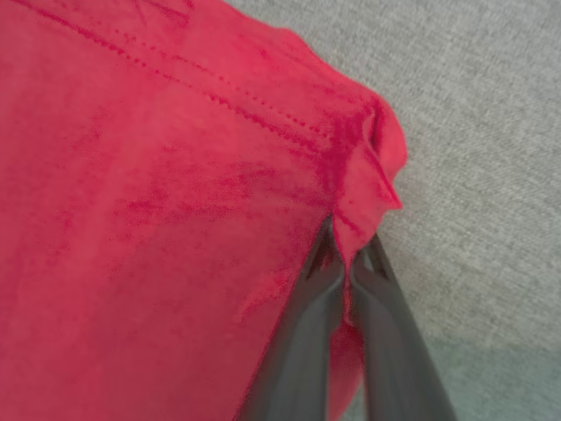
- Euclidean pixel 410,34–pixel 532,193 (cm): 5.4
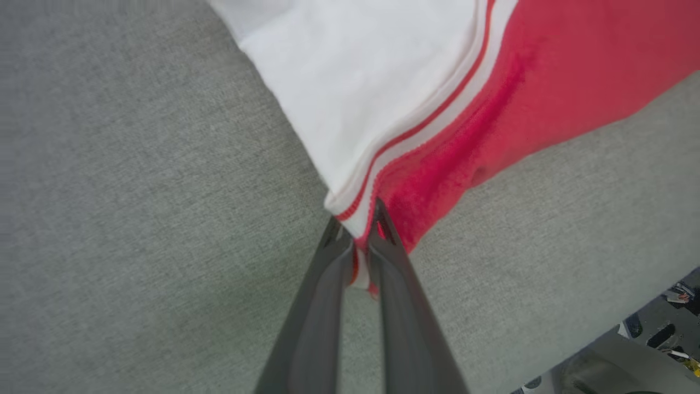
- Euclidean pixel 611,33–the garment near 492,110 (cm): 7.8
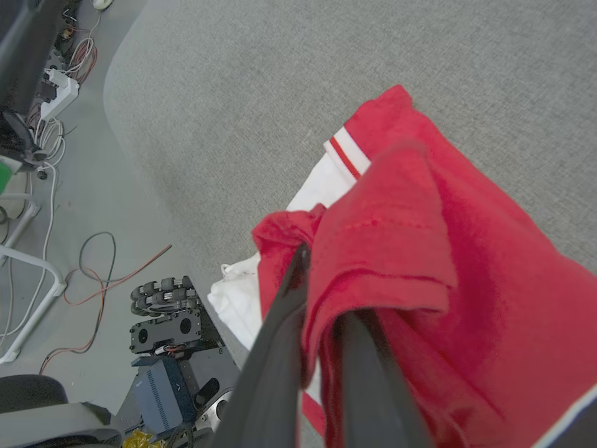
- Euclidean pixel 362,103–pixel 3,302 (cm): 168.1
